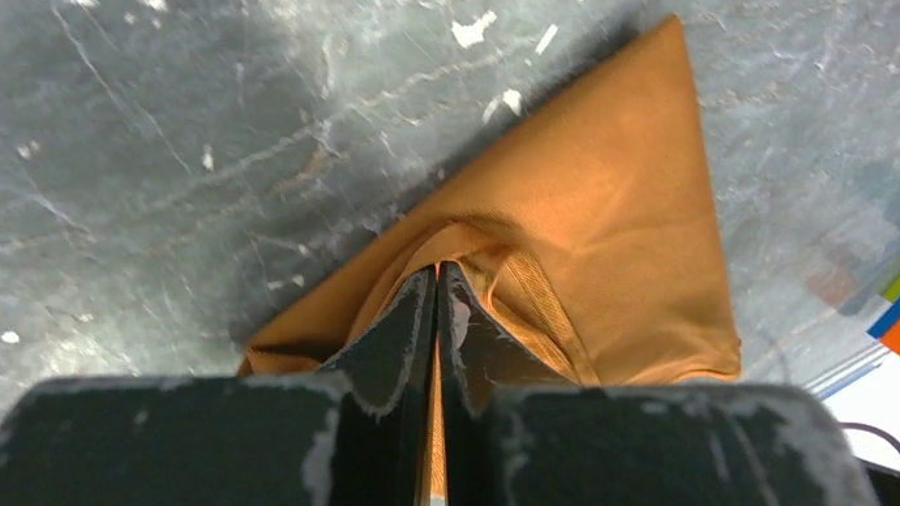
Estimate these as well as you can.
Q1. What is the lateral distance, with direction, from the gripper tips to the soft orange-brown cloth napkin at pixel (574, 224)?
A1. 4.4 cm right.

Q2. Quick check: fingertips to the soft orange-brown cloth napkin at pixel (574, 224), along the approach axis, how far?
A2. Roughly 2.8 cm.

